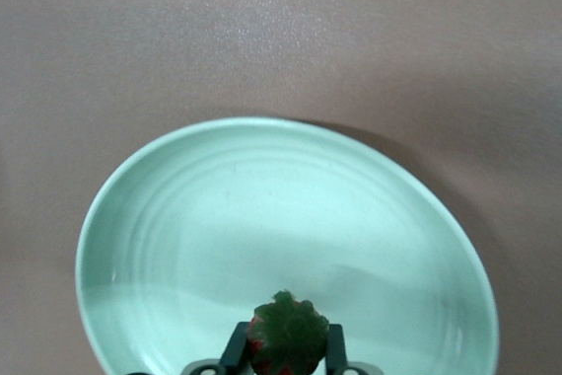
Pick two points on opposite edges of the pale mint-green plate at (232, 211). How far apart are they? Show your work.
True size ≈ 17.9 cm
Edge pixels: (80, 241), (484, 271)
Size in pixels = √((484 - 80)² + (271 - 241)²) = 405 px
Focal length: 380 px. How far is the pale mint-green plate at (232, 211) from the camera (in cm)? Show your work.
Distance = focal length · true size / size in pixels = 380 · 17.9 / 405 = 16.8 cm
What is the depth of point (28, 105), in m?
0.19
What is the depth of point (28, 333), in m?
0.25
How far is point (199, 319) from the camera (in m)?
0.21
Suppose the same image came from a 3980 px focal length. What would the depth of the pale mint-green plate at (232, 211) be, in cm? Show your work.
Distance = focal length · true size / size in pixels = 3980 · 17.9 / 405 = 175.9 cm
